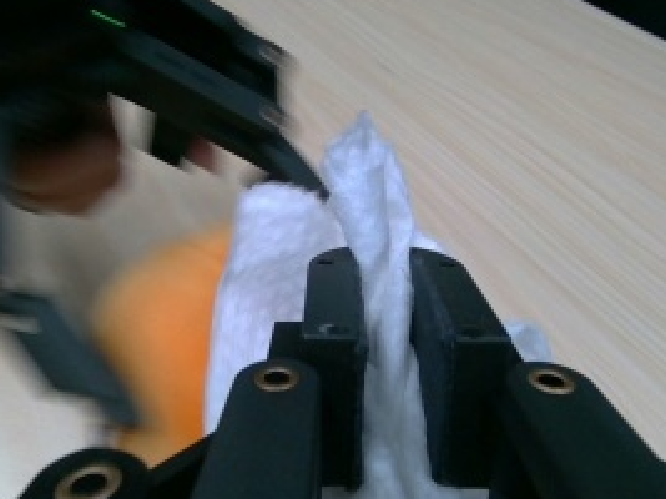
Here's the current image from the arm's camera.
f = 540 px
Let me know the depth of the spot at pixel (83, 260).
26.8 cm.
Tell me the distance from the viewpoint to the crumpled white wipe at (365, 203).
11.4 cm.
The spot at pixel (150, 78) and the spot at pixel (634, 308): which one is nearer to the camera?
The spot at pixel (150, 78).
Does the spot at pixel (225, 195) lie farther from the camera than the spot at pixel (512, 125)? True or false?
False.
Can you measure the crumpled white wipe at (365, 203) to the spot at pixel (634, 308)?
21.8 cm.
